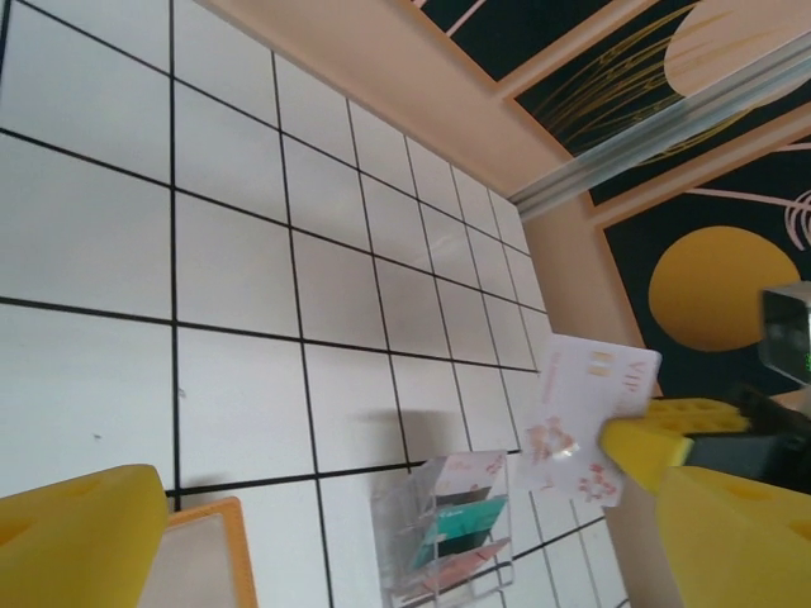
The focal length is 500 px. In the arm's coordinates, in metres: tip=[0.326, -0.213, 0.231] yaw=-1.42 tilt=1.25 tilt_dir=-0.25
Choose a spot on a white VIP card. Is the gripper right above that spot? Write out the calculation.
White VIP card: pixel (596, 383)
Going straight down, the gripper lands at: (18, 577)
Offset right in the picture ≈ 0.157 m
Offset up in the picture ≈ 0.083 m
Picture right, in the arm's axes = (cos(yaw), sin(yaw)) = (cos(-1.42), sin(-1.42)) = (0.150, -0.989)
Picture up, in the arm's axes = (-sin(yaw), cos(yaw)) = (0.989, 0.150)
Move = offset right × picture right + offset up × picture up = 0.157 × (0.150, -0.989) + 0.083 × (0.989, 0.150) = (0.106, -0.143) m
New position = tip + move = (0.326, -0.213) + (0.106, -0.143) = (0.432, -0.356) m
Distance to move = √(0.106² + (-0.143)²) = 0.178 m
Lined up (within 0.02 m)? 0.178 ≥ 0.02, so no
